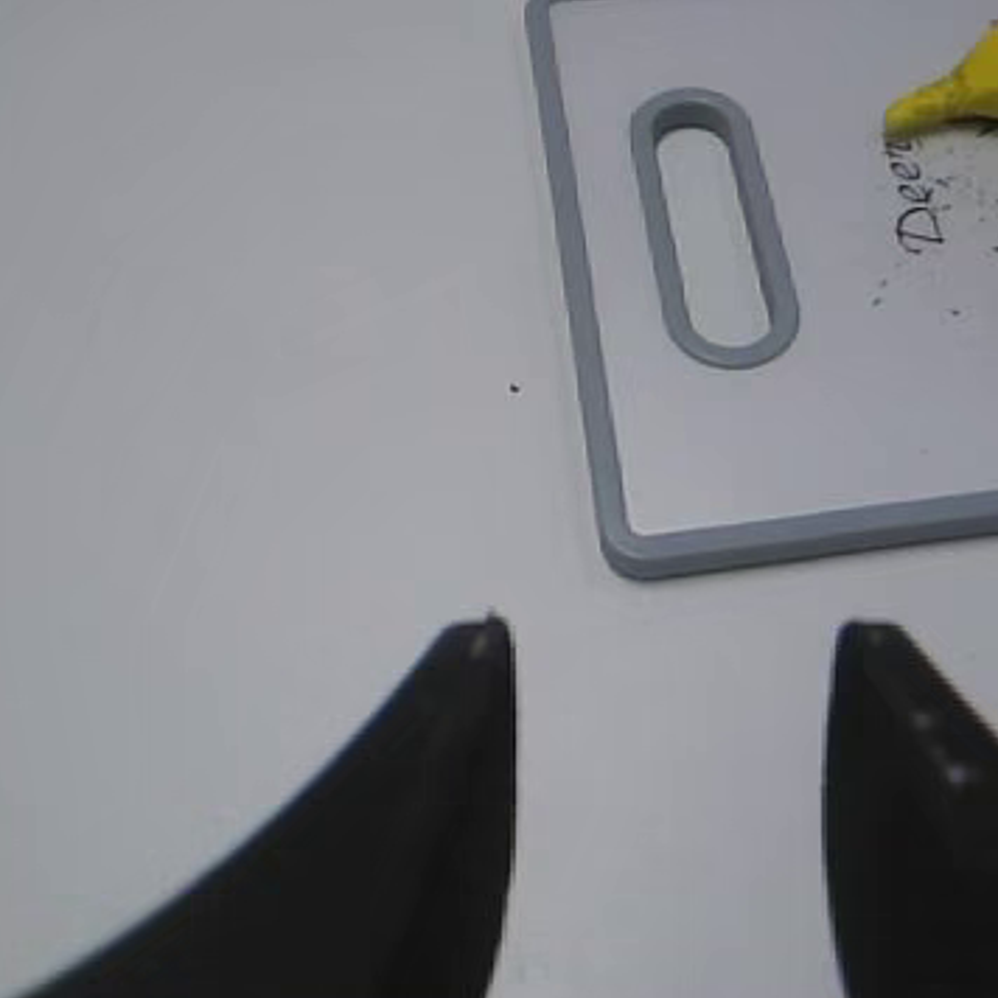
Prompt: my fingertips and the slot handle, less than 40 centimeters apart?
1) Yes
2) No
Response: 1

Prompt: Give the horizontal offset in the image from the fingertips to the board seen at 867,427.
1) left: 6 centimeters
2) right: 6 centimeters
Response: 2

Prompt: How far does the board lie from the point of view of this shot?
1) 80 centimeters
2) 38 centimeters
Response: 2

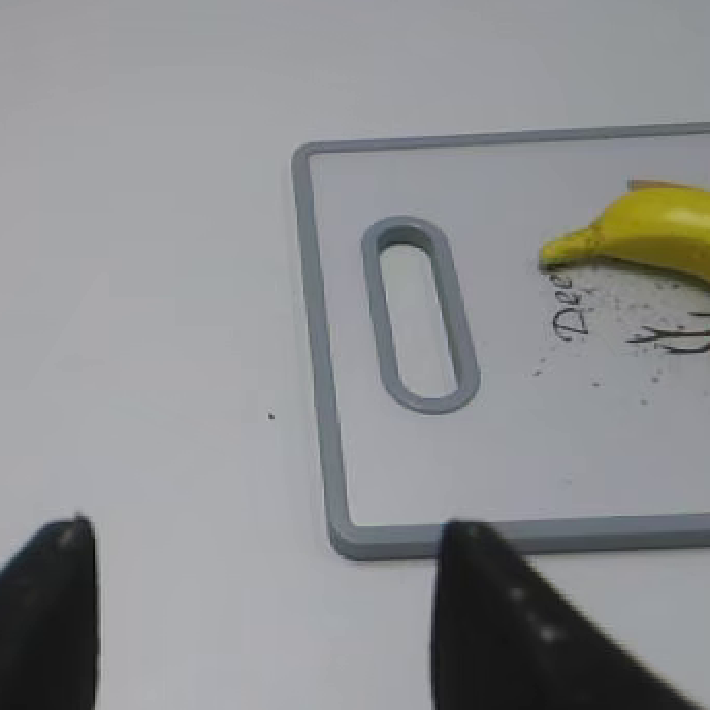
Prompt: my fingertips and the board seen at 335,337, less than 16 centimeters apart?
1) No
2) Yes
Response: 1

